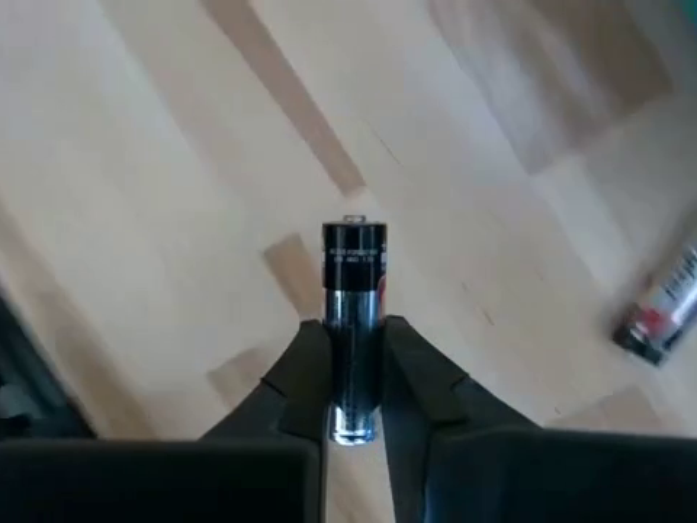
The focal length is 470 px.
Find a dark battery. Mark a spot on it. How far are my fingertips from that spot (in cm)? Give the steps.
Where the fingertips would meet: at (336, 345), depth ≈ 10.9 cm
Dark battery: at (353, 327), depth ≈ 9.6 cm
Forward = object depth - fingertip depth = 9.6 - 10.9 = -1.3 cm
Right of the fingertips ≈ 0.2 cm
Down from the fingertips ≈ -0.6 cm
Distance = sqrt(forward^2 + right^2 + down^2) = sqrt((-1.3)^2 + 0.2^2 + (-0.6)^2) = 1.4 cm
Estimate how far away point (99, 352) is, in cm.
18.8
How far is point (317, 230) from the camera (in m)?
0.164
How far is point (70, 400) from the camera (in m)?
0.193
